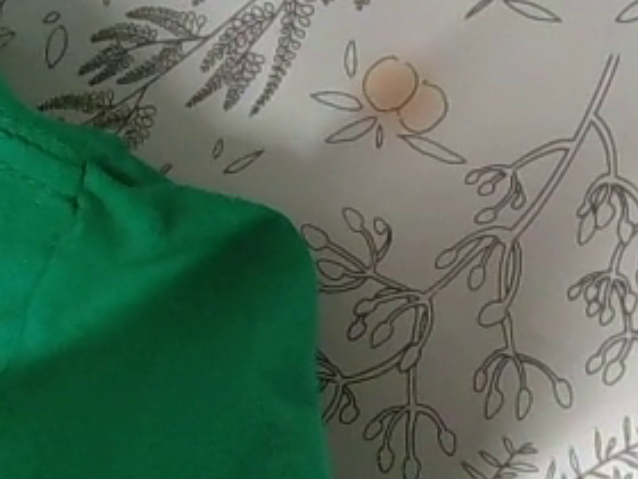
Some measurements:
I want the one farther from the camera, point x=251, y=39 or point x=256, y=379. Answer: point x=251, y=39
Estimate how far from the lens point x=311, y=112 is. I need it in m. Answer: approx. 0.177 metres
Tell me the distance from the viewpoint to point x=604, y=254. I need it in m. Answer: approx. 0.158 metres
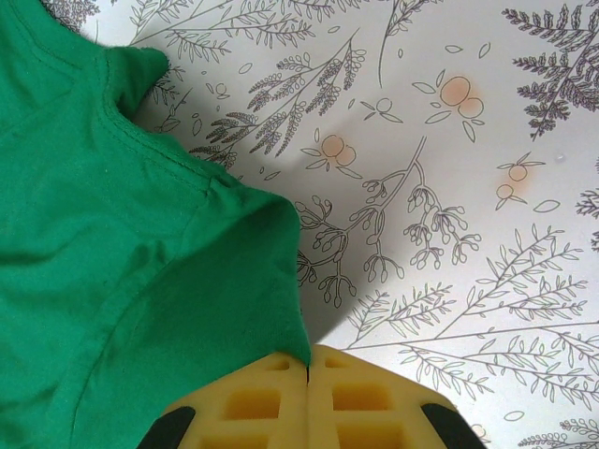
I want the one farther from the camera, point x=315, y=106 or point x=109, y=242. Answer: point x=109, y=242
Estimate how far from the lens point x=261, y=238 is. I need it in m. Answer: approx. 0.160 metres
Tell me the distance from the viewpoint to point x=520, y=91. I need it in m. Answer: approx. 0.149 metres
